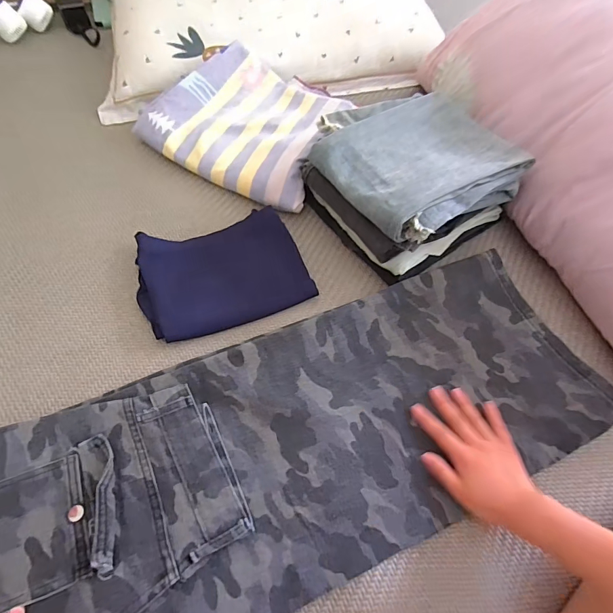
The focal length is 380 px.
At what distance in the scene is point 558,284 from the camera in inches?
23.43

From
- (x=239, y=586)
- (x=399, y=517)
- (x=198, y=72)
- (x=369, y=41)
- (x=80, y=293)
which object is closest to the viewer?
(x=239, y=586)

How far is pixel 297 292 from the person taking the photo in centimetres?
55.8

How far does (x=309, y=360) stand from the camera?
1.688ft

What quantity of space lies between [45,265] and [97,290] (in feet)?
0.308

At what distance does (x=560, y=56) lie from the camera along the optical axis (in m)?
0.534

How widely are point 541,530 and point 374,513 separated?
0.535 ft

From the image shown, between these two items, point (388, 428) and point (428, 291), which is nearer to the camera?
point (388, 428)

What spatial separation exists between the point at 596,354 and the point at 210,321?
54.7 cm

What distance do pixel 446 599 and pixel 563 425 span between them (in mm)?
250

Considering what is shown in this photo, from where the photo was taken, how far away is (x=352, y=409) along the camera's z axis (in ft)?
1.609

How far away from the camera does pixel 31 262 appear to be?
57.0cm

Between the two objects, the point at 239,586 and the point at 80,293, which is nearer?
the point at 239,586

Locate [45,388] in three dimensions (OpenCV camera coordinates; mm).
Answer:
(-333, 104, 483)

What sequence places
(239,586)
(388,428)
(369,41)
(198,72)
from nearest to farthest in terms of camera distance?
(239,586) < (388,428) < (198,72) < (369,41)

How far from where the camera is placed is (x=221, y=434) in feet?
1.530

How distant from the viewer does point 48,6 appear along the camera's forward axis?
2.750 ft

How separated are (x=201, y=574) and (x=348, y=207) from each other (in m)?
0.471

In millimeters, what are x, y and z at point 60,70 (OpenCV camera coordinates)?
(-522, -499, 803)

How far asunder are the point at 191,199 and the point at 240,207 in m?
0.086

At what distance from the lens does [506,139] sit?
1.934 feet

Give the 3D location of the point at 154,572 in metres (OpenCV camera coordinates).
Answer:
(-0.149, 0.261, 0.371)

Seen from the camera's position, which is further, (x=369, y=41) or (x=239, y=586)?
(x=369, y=41)
